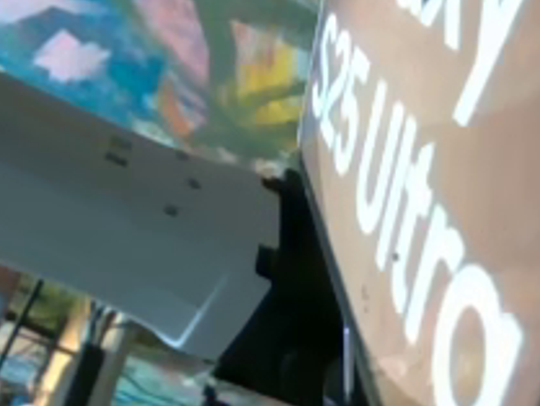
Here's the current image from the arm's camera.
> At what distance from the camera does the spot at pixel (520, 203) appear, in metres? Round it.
0.05m
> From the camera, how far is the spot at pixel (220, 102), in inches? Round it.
51in
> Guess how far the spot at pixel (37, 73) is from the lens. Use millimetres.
1377mm
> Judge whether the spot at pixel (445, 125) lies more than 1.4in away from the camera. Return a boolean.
True
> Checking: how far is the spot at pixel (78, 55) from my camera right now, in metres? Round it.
1.30m
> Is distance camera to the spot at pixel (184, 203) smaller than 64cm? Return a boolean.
True
